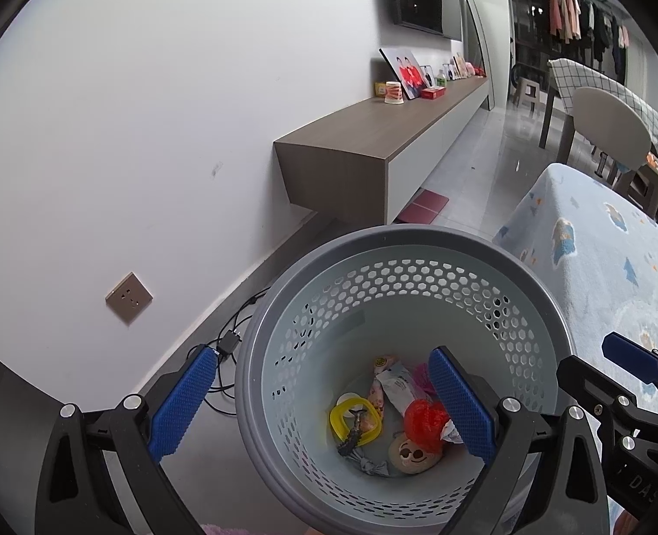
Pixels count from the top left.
i need the depth for the perforated grey wastebasket @ x=409, y=238
Measure in centimeters.
The estimated depth of the perforated grey wastebasket @ x=409, y=238 from the camera is 24.7 cm.
Can you tell how far point x=327, y=356 is from the camera? Measure in centimeters.
Point x=327, y=356 sits 30.7 cm from the camera.
Of point x=173, y=220 and point x=503, y=191, which lies nearer to the camera?
Looking at point x=173, y=220 and point x=503, y=191, the camera sits closer to point x=173, y=220.
is the camera less than 10 cm away from point x=335, y=375
Return a boolean.
False
Which object has the greater depth, point x=343, y=82 or point x=164, y=186?
For point x=343, y=82 versus point x=164, y=186, the deeper object is point x=343, y=82.
How much distance separates the camera from point x=507, y=104? Measure in centimeters.
The estimated depth of point x=507, y=104 from the camera is 246.6 cm.
